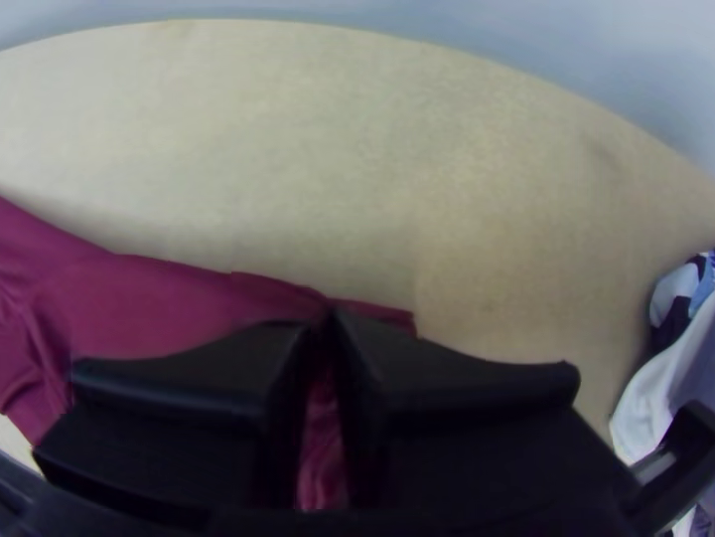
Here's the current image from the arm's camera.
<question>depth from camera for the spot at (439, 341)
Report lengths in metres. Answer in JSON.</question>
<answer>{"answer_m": 0.152}</answer>
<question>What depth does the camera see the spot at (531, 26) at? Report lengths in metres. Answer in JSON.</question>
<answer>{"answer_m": 0.175}</answer>
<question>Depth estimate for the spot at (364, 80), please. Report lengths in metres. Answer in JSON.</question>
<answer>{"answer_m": 0.168}</answer>
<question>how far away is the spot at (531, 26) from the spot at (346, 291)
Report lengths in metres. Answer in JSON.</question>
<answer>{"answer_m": 0.224}</answer>
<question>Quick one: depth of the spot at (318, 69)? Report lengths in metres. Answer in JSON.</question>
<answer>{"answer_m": 0.168}</answer>
